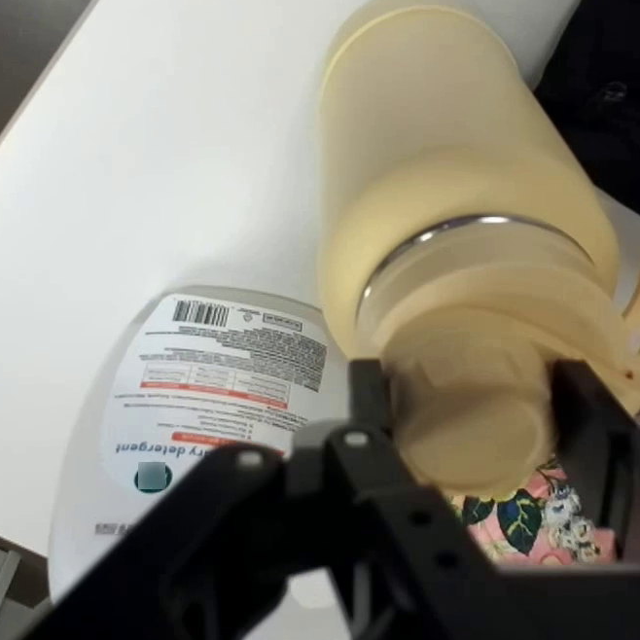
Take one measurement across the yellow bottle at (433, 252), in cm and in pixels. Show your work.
Real size ≈ 8.4 cm
Edge pixels: (327, 324), (574, 159)
Apparent size = √((574 - 327)² + (324 - 159)²) = 297 px
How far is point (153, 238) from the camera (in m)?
0.44
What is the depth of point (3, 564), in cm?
212.3
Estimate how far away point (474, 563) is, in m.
0.09
